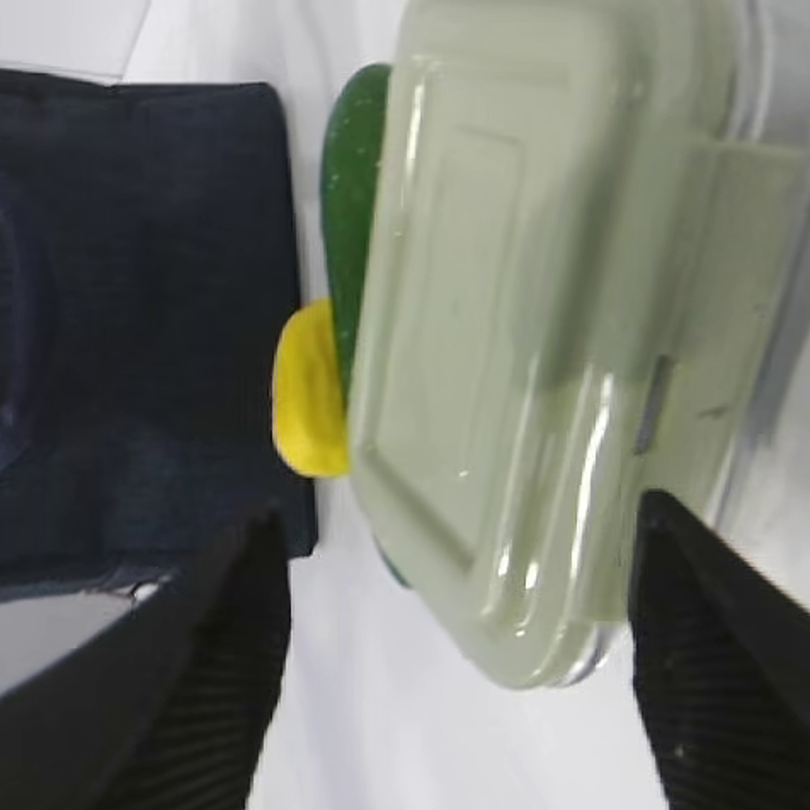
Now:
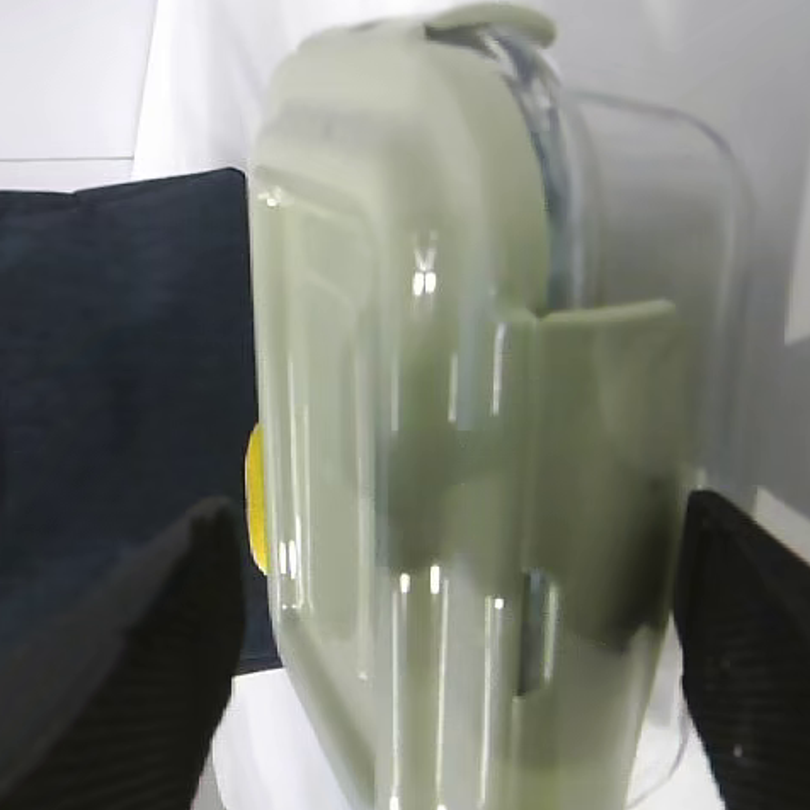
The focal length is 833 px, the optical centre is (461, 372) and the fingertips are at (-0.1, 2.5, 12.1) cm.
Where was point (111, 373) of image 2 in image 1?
[144, 258]
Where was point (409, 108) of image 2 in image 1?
out of view
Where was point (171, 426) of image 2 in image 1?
[199, 316]
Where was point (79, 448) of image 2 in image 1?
[110, 325]
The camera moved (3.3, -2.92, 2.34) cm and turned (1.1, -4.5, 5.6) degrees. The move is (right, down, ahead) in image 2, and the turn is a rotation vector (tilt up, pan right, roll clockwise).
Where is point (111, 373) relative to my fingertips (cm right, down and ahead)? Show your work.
Match in image 1: (144, 258)
Lens distortion: small
Corrected for the turn = (144, 258) rotated by (-1.1, 4.5, -5.6) degrees = (209, 304)
Shift in x = 209 - 111 = 98 px
Pixels from centre = 209 - 461 = -252 px
Depth = (focal length * move right - pixels from centre * move ahead) / shift = (833 * 3.3 - (-252) * 2.34) / 98 = (2748.9 - (-589.68)) / 98 = 3338.58 / 98 = 34.1 cm
Right of the camera = (x - centre x) * depth / focal length = (111 - 461) * 34.1 / 833 = -14.3 cm
Down from the camera = (y - centre y) * depth / focal length = (373 - 372) * 34.1 / 833 = 0.0 cm
Offset = (right, down, depth) - fingertips = (-14.3, 0.0, 34.1) - (-0.1, 2.5, 12.1) = (-14.2, -2.5, 22.0) cm
Between the fingers? no
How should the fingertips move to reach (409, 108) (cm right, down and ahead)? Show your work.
Match in image 1: out of view, so can't triangulate
Estimated depth ~ 10.6 cm
Right of the camera = (x - centre x) * depth / focal length = (409 - 461) * 10.6 / 833 = -0.7 cm
Down from the camera = (y - centre y) * depth / focal length = (108 - 372) * 10.6 / 833 = -3.4 cm
Offset = (right, down, depth) - fingertips = (-0.7, -3.4, 10.6) - (-0.1, 2.5, 12.1) = (-0.6, -5.9, -1.5) cm
Between the fingers? no
